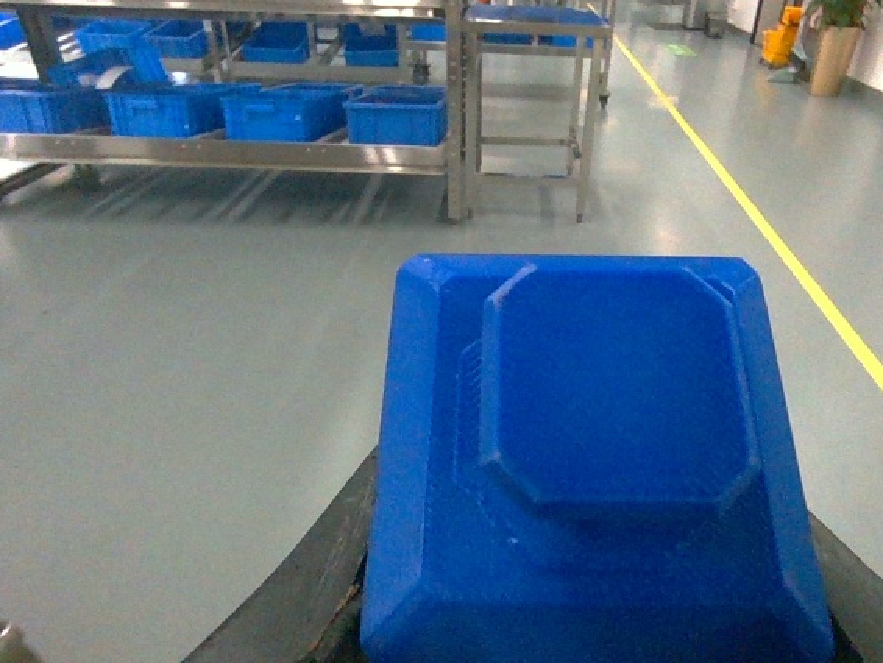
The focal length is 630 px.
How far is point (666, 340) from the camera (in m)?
0.068
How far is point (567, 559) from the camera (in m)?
0.062
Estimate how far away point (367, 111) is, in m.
2.298
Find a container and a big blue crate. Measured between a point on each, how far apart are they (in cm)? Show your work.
Container: at (28, 108), depth ≈ 228.9 cm
Big blue crate: at (253, 120), depth ≈ 234.1 cm
Difference in the image plane ≈ 79.9 cm
Depth difference = 234.1 - 228.9 = 5.2 cm
Total distance = √(difference in the image plane² + depth difference²) = √(79.9² + 5.2²) = 80.1 cm
